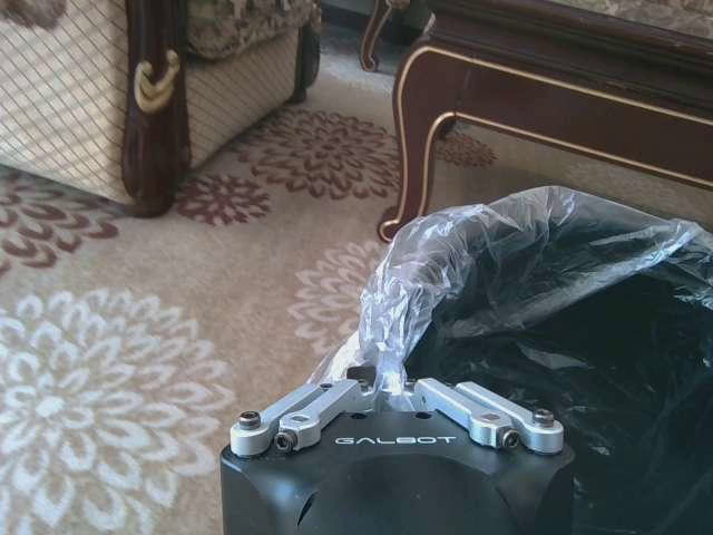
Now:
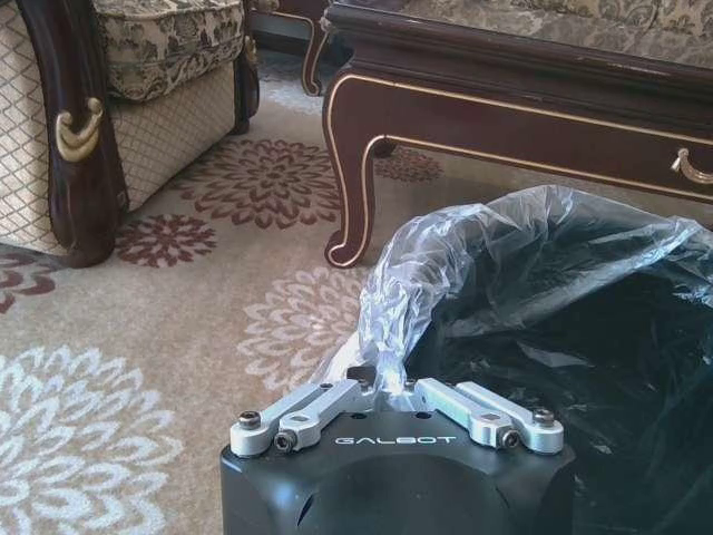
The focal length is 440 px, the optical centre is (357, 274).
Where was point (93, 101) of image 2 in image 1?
[171, 55]
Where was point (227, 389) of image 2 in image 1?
[277, 348]
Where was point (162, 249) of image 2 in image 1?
[218, 207]
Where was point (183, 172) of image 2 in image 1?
[240, 135]
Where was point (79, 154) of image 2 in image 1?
[154, 106]
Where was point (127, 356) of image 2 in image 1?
[184, 306]
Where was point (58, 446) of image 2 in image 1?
[120, 381]
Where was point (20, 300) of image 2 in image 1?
[87, 242]
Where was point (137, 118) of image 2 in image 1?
[207, 76]
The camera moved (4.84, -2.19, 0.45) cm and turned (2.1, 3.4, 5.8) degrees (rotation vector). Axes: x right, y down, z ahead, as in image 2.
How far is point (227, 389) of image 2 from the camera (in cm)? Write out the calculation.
Same point in image 1: (277, 348)
Lens distortion: small
Without the rotation = (277, 348) rotated by (-2.1, -3.4, -5.8) degrees = (258, 375)
Parallax in x = 258 - 227 = 31 px
Pixels from centre = 258 - 357 = -99 px
Depth = (focal length × move right - pixels from centre × move ahead) / parallax = (440 × 4.84 - (-99) × 0.45) / 31 = (2129.6 - (-44.55)) / 31 = 2174.15 / 31 = 70.1 cm
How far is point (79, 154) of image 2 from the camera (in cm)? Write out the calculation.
Same point in image 1: (154, 106)
Lens distortion: small
Without the rotation = (154, 106) rotated by (-2.1, -3.4, -5.8) degrees = (109, 142)
Parallax in x = 109 - 79 = 30 px
Pixels from centre = 109 - 357 = -248 px
Depth = (focal length × move right - pixels from centre × move ahead) / parallax = (440 × 4.84 - (-248) × 0.45) / 30 = (2129.6 - (-111.6)) / 30 = 2241.2 / 30 = 74.7 cm
